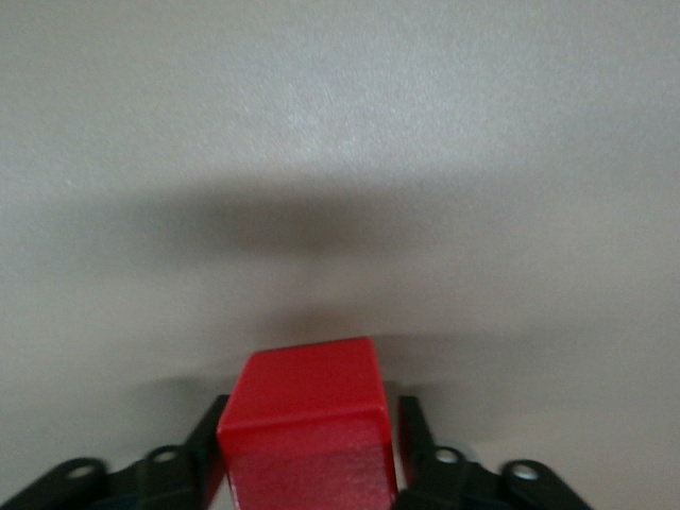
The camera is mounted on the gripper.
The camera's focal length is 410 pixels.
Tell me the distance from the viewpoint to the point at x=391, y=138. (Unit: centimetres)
14.5 centimetres
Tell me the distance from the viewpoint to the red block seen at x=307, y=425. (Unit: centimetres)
11.6 centimetres
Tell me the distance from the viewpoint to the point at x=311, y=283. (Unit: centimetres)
15.6 centimetres
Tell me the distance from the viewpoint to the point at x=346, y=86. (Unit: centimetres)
14.1 centimetres
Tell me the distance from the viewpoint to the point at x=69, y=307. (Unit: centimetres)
15.6 centimetres
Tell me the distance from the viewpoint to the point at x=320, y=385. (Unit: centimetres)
13.1 centimetres
